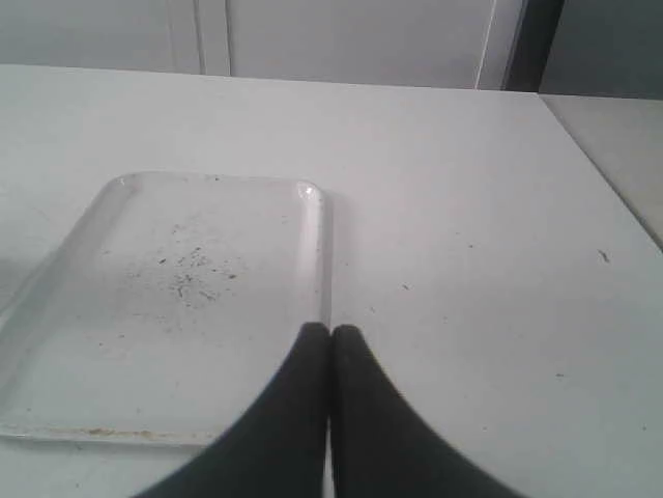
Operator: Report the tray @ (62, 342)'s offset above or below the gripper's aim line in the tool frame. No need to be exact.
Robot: For the arm to point straight at the tray @ (62, 342), its up/down shift in the tool frame is 11 cm down.
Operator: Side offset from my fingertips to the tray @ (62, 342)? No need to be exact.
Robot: The lateral offset of the tray @ (62, 342) from the gripper fingertips is 16 cm left.
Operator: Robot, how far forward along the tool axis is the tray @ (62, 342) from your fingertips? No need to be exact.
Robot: The along-axis distance from the fingertips to the tray @ (62, 342) works out to 17 cm.
